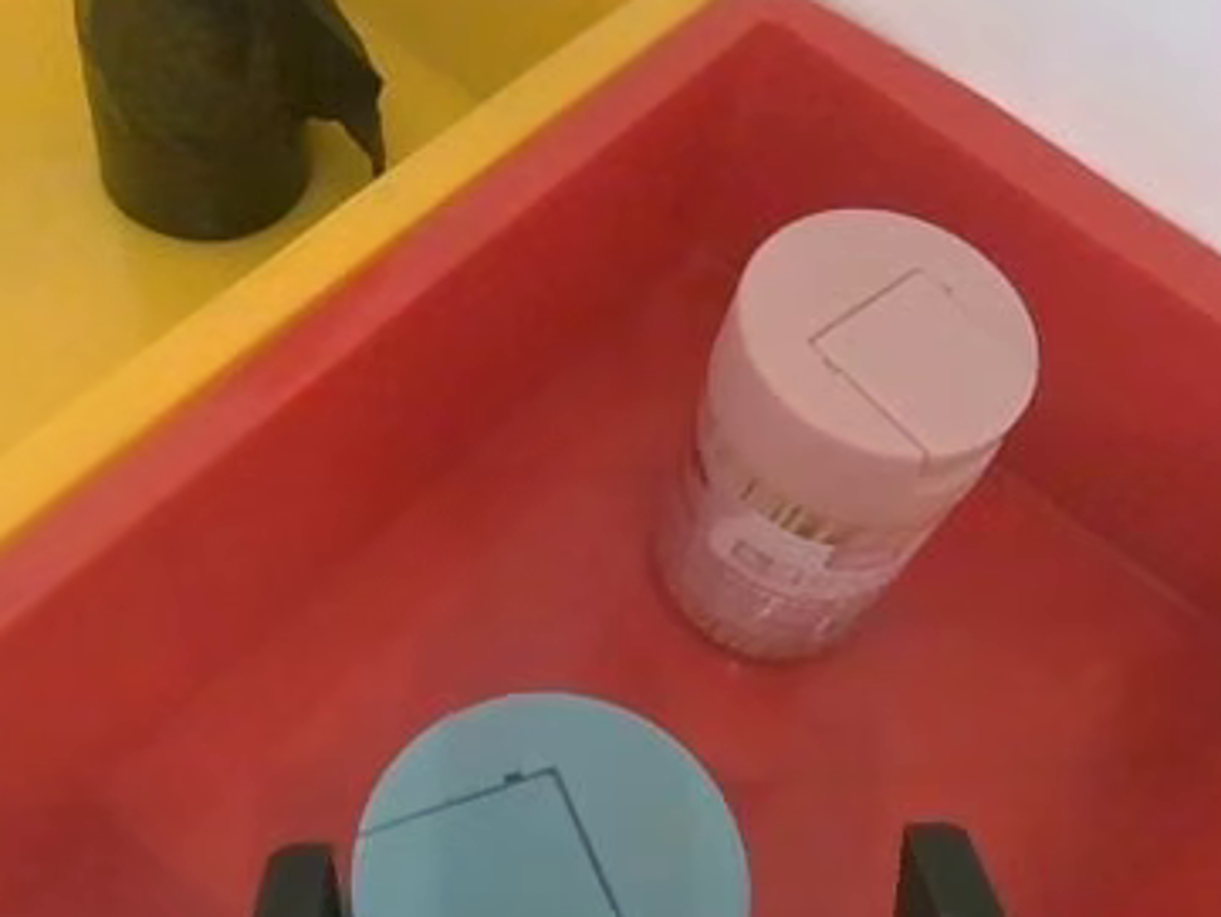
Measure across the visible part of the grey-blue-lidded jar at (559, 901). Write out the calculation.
True span: about 4.9 cm
Edges: (350, 901), (749, 901)
Span in pixels = 749 - 350 = 399 px
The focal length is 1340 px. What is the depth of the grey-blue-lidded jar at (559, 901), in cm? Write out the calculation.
Depth = focal length * true span / span in pixels = 1340 * 4.9 / 399 = 16.5 cm
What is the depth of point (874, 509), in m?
0.209
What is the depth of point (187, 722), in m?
0.246
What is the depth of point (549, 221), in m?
0.237
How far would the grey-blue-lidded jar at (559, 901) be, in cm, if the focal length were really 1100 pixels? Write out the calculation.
Depth = focal length * true span / span in pixels = 1100 * 4.9 / 399 = 13.5 cm
